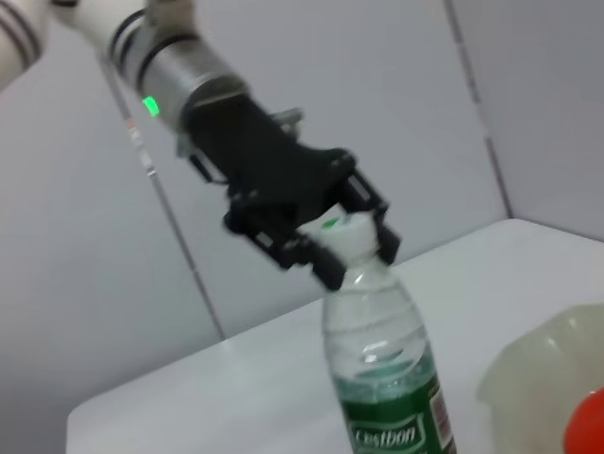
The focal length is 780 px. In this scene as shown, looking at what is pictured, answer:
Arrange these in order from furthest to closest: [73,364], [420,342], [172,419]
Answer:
[73,364] → [172,419] → [420,342]

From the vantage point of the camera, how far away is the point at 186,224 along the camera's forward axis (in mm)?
916

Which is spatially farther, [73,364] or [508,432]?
[73,364]

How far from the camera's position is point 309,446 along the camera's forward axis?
0.65 m

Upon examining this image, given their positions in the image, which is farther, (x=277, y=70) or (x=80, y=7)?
(x=277, y=70)

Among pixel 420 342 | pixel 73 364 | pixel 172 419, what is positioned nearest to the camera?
pixel 420 342

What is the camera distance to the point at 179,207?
910mm

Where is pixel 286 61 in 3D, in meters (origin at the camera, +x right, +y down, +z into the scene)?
(-0.018, -0.191, 0.912)

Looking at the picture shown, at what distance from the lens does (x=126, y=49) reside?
50.4 cm

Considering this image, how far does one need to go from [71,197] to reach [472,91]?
0.50 metres

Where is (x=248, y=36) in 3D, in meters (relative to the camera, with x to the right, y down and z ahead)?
(-0.060, -0.215, 0.895)

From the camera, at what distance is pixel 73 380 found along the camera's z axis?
0.91m

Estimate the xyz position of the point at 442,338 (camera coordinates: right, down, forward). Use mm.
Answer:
(136, 108, 754)

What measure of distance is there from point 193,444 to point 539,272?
39.6 centimetres

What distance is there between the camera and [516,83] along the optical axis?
2.884 ft

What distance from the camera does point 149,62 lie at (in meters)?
0.49

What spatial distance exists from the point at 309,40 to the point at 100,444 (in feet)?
1.64

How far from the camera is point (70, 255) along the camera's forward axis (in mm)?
888

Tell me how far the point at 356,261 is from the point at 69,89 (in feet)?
1.70

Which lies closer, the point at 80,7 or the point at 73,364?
the point at 80,7

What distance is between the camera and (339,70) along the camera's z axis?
93.0cm

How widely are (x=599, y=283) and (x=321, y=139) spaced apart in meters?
0.36

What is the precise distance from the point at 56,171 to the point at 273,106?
0.832ft
